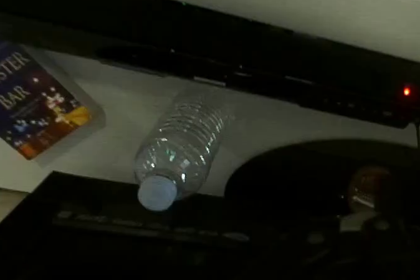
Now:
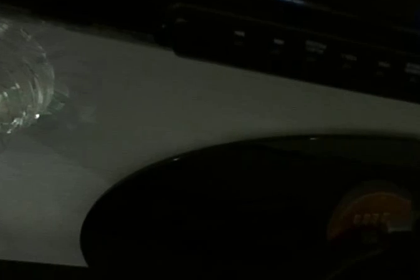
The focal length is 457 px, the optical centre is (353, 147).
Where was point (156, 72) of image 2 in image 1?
[274, 109]
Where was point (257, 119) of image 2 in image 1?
[317, 132]
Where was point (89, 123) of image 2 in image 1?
[239, 132]
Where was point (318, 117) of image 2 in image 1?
[345, 132]
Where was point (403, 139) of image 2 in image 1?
[386, 144]
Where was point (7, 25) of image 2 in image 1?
[216, 89]
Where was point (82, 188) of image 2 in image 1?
[229, 164]
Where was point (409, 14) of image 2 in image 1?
[384, 94]
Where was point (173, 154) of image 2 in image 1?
[275, 148]
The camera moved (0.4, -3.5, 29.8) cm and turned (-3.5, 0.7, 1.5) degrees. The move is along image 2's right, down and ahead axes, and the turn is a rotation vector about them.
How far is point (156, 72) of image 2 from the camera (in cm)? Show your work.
In image 1: (274, 109)
Lens distortion: small
With the camera's turn undone = (274, 109) rotated by (3.5, -0.7, -1.5) degrees = (266, 83)
Shift in x = 266 - 156 = 110 px
Pixels from centre = 266 - 353 = -87 px
Depth = (focal length * move right - pixels from centre * move ahead) / shift = (457 * 0.4 - (-87) * 29.8) / 110 = (182.8 - (-2592.6)) / 110 = 2775.4 / 110 = 25.2 cm
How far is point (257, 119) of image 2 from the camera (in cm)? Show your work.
In image 1: (317, 132)
Lens distortion: small
With the camera's turn undone = (317, 132) rotated by (3.5, -0.7, -1.5) degrees = (310, 105)
Shift in x = 310 - 257 = 53 px
Pixels from centre = 310 - 353 = -43 px
Depth = (focal length * move right - pixels from centre * move ahead) / shift = (457 * 0.4 - (-43) * 29.8) / 53 = (182.8 - (-1281.4)) / 53 = 1464.2 / 53 = 27.6 cm
